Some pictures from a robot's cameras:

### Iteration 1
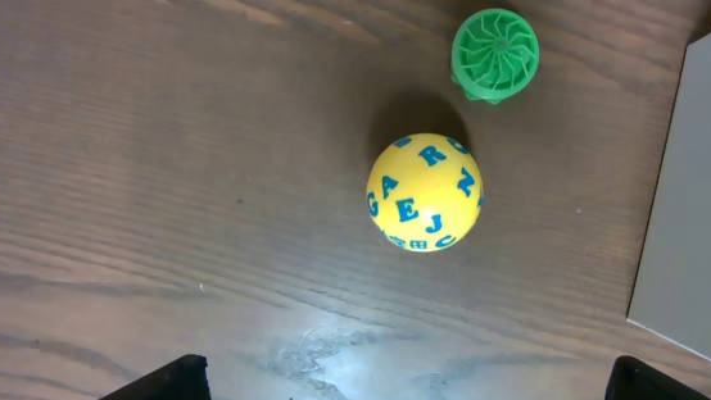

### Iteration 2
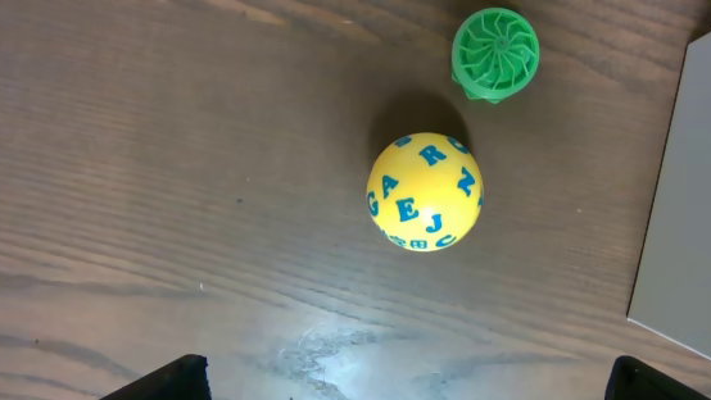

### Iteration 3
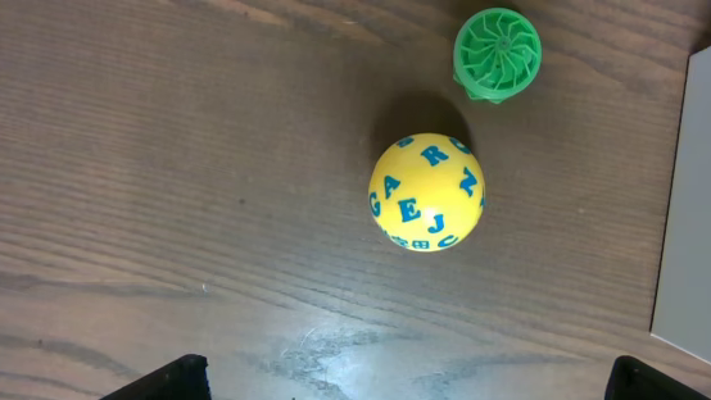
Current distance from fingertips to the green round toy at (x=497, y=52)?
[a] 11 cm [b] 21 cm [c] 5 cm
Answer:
[b] 21 cm
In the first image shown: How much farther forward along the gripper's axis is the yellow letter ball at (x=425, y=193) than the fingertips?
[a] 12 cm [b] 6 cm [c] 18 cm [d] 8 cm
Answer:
[a] 12 cm
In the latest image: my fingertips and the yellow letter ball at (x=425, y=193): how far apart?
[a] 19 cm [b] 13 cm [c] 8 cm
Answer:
[b] 13 cm
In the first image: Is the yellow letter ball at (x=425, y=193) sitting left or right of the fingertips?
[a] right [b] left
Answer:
[a] right
